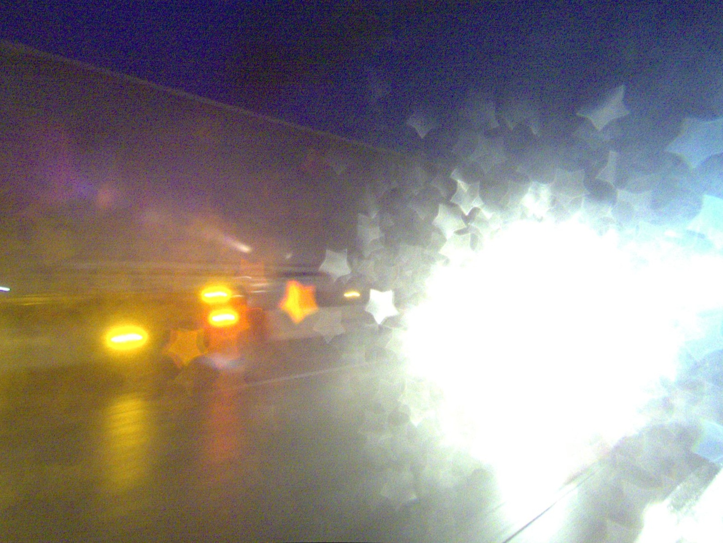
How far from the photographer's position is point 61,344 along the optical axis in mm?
5307

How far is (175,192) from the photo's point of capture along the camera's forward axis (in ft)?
20.4

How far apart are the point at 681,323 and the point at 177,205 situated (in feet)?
46.9

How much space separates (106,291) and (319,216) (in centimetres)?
377

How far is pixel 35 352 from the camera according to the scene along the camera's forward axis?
5057mm

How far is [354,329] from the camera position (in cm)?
878

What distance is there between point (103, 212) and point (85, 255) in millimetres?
582

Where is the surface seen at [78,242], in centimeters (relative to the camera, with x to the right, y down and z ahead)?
(-354, -35, 536)

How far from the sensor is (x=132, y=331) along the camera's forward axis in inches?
230

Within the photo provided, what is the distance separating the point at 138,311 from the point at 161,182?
5.77ft

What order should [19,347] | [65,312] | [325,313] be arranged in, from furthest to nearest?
1. [325,313]
2. [65,312]
3. [19,347]

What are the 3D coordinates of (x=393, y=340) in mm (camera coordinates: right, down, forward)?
(674, 1402, 9671)

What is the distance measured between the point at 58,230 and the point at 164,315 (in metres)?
1.71

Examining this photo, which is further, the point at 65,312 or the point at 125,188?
the point at 125,188

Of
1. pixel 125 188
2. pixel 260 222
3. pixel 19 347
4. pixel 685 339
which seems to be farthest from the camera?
pixel 685 339

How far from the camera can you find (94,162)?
549cm

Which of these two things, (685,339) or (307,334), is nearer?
(307,334)

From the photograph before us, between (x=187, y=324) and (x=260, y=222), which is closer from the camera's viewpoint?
(x=187, y=324)

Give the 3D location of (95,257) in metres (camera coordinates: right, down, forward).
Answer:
(-3.37, -0.17, 5.45)

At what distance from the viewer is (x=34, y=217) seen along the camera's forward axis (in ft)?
16.6

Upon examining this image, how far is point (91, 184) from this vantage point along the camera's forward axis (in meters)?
5.45

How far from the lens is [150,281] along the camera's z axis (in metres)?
5.99

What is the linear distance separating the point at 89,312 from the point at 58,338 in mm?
447
